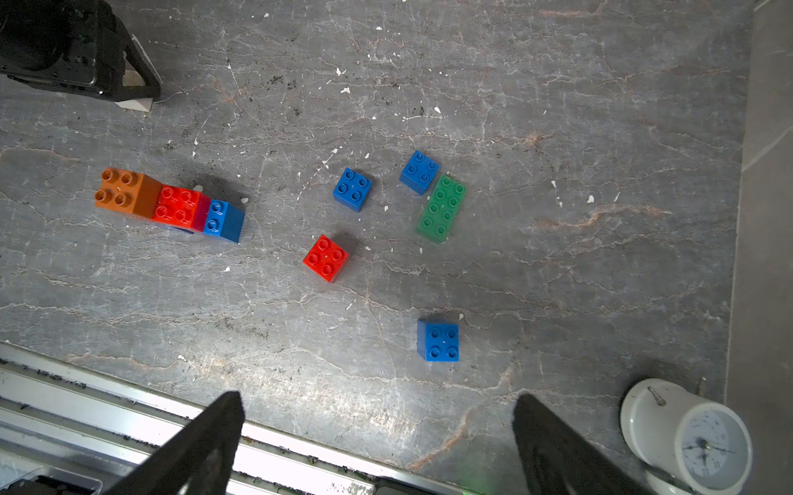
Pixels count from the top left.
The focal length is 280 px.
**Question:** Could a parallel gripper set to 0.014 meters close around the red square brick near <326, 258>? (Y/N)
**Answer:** N

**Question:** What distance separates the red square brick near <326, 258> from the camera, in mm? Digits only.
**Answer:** 264

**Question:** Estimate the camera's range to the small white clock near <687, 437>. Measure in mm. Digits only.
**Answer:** 251

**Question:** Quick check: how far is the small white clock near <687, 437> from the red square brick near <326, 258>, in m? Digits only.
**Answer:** 0.361

